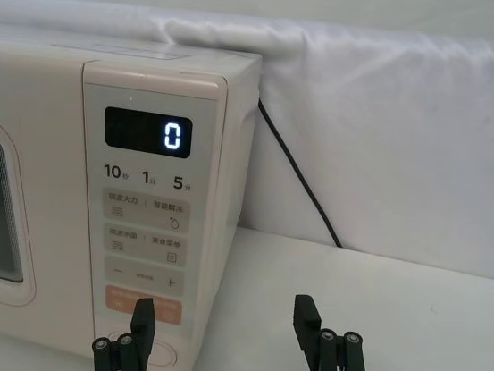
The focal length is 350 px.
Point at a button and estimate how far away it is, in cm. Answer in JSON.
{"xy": [165, 356], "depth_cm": 27.4}
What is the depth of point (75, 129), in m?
0.212
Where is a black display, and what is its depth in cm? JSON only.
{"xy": [147, 132], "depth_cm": 20.3}
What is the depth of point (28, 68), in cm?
20.4
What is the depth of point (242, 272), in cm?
45.3
